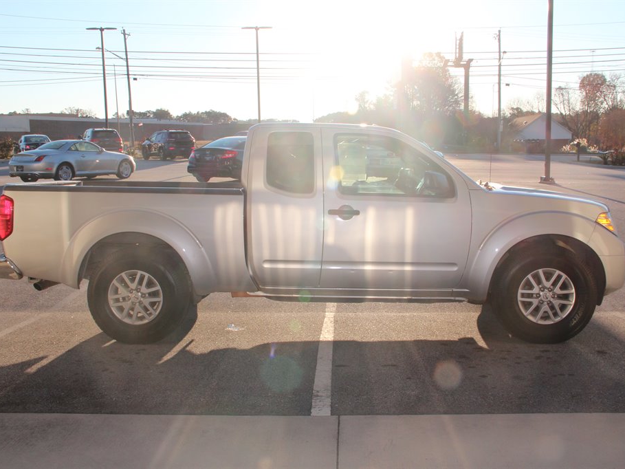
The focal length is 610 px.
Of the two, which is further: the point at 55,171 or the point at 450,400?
the point at 55,171

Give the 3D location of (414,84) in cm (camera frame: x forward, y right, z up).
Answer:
(6900, 1148, 1687)

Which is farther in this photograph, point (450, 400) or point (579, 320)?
point (579, 320)

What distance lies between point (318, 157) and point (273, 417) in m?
2.36

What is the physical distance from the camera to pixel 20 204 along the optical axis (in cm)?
545

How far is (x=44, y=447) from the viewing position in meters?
3.72

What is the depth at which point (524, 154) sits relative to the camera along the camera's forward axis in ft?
200

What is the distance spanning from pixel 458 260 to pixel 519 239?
559 mm

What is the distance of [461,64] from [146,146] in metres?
36.2

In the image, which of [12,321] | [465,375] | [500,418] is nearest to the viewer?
[500,418]

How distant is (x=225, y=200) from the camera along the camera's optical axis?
17.6ft

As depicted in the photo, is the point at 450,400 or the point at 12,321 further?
the point at 12,321

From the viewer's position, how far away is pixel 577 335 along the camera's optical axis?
5628 millimetres

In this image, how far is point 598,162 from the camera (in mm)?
43865

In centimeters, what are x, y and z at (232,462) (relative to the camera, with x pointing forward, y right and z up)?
(352, -46, -131)

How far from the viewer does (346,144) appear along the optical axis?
570 centimetres

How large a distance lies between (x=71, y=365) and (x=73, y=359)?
15 centimetres

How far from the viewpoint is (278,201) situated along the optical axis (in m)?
5.37

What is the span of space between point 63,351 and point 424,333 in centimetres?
331

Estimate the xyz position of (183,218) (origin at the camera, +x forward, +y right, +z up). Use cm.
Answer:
(537, -113, 14)

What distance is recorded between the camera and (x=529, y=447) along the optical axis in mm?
3659

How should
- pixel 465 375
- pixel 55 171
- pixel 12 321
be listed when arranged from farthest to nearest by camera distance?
pixel 55 171 → pixel 12 321 → pixel 465 375

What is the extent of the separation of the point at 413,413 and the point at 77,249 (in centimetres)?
324
